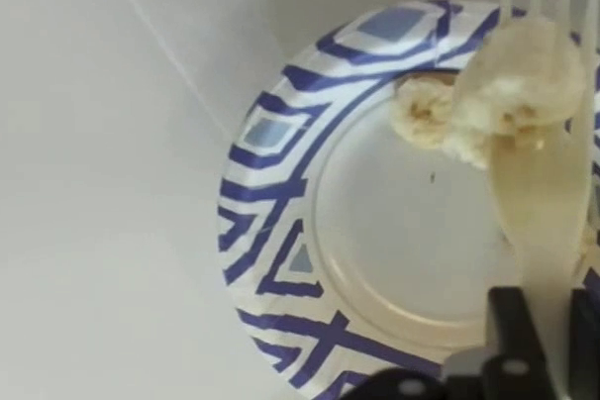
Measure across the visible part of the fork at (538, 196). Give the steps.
True span ≈ 2.3 cm
Endpoints: (493, 195), (590, 198)
Span in pixels = sqrt((590 - 493)^2 + (198 - 195)^2) = 97 px
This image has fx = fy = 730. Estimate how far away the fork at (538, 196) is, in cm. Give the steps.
Distance = focal length * true span / span in pixels = 730 * 2.3 / 97 = 17.3 cm
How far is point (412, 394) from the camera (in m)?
0.117
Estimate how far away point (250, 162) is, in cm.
22.2
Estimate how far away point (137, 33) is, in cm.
24.5
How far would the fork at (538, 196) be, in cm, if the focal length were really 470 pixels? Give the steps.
Distance = focal length * true span / span in pixels = 470 * 2.3 / 97 = 11.1 cm
